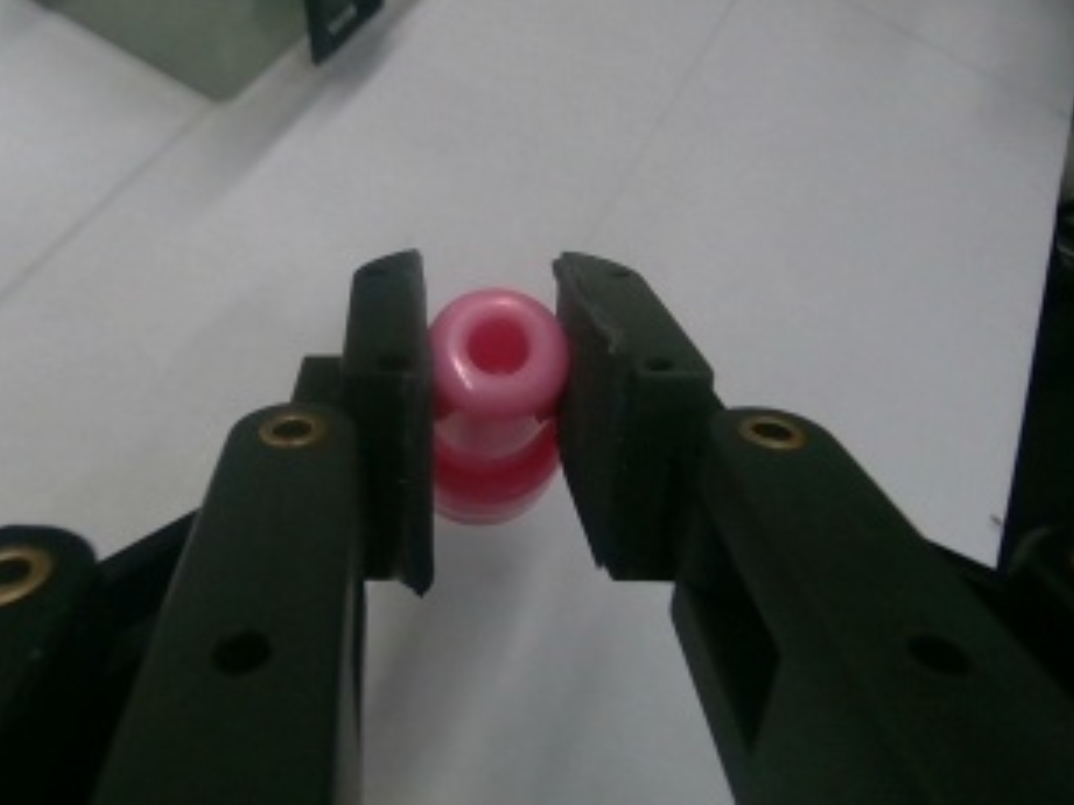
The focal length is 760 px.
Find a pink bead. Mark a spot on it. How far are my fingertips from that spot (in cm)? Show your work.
Where the fingertips would meet: at (474, 352), depth ≈ 10.8 cm
Pink bead: at (498, 351), depth ≈ 10.9 cm
Forward = object depth - fingertip depth = 10.9 - 10.8 = 0.1 cm
Right of the fingertips ≈ 0.4 cm
Down from the fingertips ≈ 0.0 cm
Distance = sqrt(forward^2 + right^2 + down^2) = sqrt(0.1^2 + 0.4^2 + 0.0^2) = 0.4 cm
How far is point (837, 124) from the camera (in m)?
0.212
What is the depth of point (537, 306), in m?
0.108
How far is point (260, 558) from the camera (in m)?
0.061
